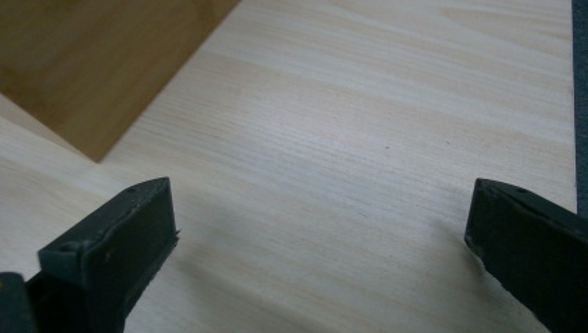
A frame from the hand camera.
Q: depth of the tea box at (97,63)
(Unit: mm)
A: approx. 104 millimeters
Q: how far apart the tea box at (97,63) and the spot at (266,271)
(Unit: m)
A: approx. 0.092 meters
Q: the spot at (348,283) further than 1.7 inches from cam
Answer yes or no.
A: yes
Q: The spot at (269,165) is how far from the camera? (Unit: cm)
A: approx. 11.6 centimeters
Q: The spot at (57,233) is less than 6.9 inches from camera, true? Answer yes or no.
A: yes
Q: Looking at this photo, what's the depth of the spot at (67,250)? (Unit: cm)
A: approx. 5.1 centimeters
